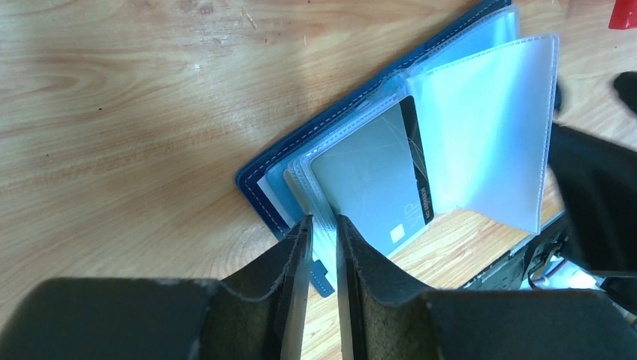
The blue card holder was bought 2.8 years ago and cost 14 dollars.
**Is point (x=436, y=299) nearer to the point the photo was taken from than point (x=60, y=40)? (yes/no)**
Yes.

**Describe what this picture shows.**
A black two-fingered gripper reaches toward an open blue card holder with clear sleeves and a grey card, lying on a wooden surface.

**What's the distance from my viewpoint to the grey credit card located at (x=375, y=179) in cm? Answer in a sentence.**
The distance from the camera to the grey credit card located at (x=375, y=179) is 14.9 cm.

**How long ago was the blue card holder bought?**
2.8 years ago

**distance the grey credit card located at (x=375, y=179) and point (x=572, y=203)
(in cm) Answer in a sentence.**
The Euclidean distance from the grey credit card located at (x=375, y=179) to point (x=572, y=203) measures 10.7 cm.

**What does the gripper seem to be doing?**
It seems to be handling a card in the clear sleeve of an open blue wallet.

